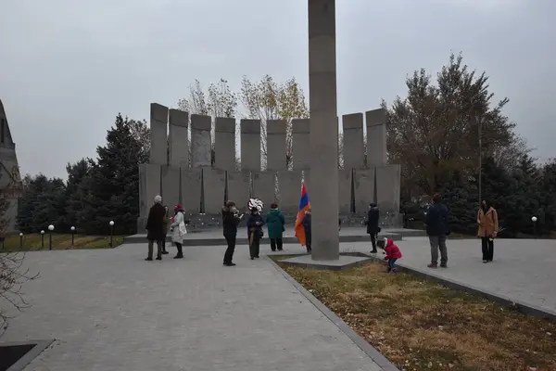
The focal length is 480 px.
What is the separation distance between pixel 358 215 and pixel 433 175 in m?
12.2

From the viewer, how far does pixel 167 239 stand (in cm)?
2069

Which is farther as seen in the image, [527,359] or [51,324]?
[51,324]

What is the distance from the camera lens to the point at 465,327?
6.86 meters

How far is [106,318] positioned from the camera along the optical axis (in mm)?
7293

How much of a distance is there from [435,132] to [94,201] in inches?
985

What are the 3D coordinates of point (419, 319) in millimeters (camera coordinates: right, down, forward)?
(2165, 2051, 7344)

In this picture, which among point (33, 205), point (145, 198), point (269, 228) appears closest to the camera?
point (269, 228)

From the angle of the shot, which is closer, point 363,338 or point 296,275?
point 363,338

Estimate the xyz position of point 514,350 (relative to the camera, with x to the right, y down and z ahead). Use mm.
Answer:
(2897, 2013, 5867)

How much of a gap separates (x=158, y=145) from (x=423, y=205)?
68.1 ft

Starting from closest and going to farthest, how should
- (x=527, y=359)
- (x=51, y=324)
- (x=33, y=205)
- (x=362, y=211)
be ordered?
(x=527, y=359)
(x=51, y=324)
(x=362, y=211)
(x=33, y=205)

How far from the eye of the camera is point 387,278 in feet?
35.9

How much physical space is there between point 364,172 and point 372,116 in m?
3.44

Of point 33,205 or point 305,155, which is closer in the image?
point 305,155

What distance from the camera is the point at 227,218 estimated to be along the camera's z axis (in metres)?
13.2

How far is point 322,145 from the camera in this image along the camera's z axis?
42.9 feet

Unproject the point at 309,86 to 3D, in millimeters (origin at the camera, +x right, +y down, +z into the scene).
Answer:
(883, -2726, 13242)

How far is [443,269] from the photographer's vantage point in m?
11.9

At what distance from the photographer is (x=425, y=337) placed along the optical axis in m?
6.39

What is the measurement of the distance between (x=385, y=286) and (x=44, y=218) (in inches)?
1515

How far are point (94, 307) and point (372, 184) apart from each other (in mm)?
22115

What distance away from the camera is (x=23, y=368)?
5.04 metres
